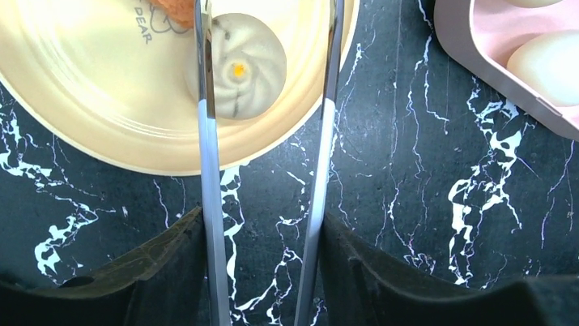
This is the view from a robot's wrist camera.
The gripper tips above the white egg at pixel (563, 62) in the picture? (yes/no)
No.
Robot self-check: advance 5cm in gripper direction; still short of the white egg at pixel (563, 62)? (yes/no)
Yes.
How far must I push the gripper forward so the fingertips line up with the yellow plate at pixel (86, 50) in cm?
9.9
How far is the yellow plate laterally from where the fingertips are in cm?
10.1 to the left
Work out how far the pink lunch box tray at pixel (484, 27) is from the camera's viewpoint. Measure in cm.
23.1
